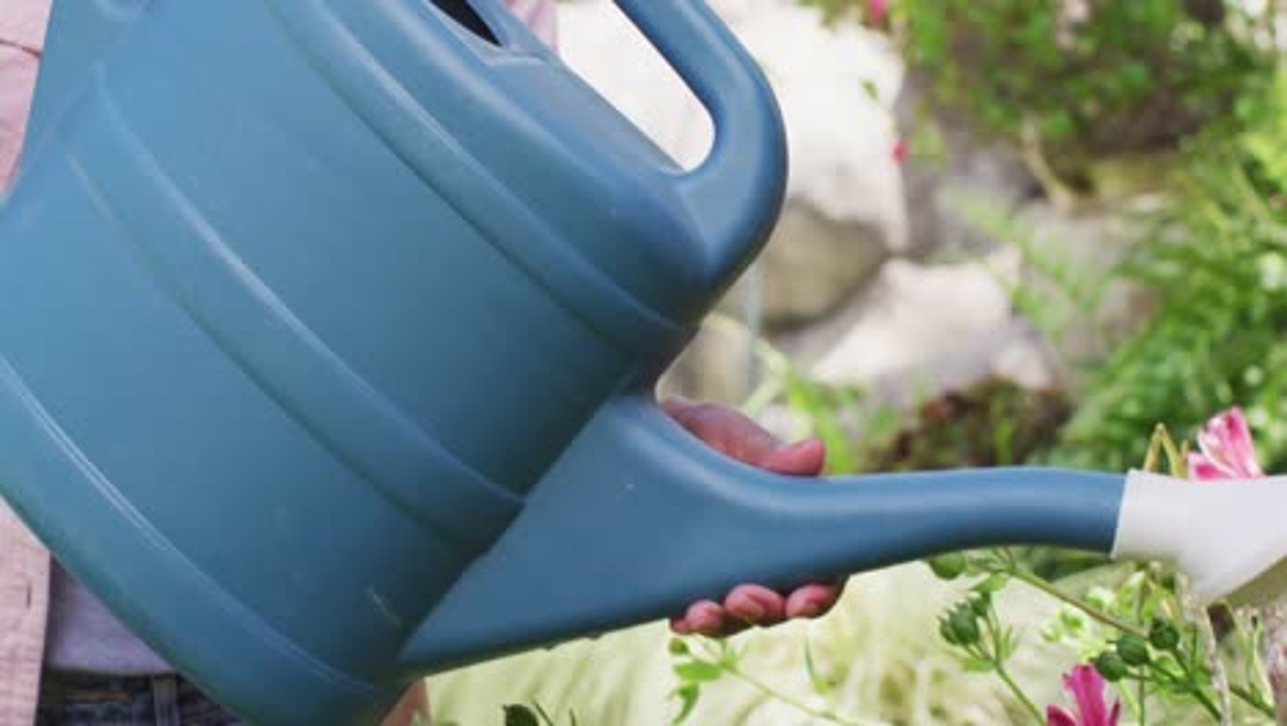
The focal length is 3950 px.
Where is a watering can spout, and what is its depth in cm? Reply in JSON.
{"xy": [721, 534], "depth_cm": 153.9}
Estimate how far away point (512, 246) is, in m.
1.52
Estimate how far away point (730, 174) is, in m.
1.55
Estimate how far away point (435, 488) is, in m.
1.55
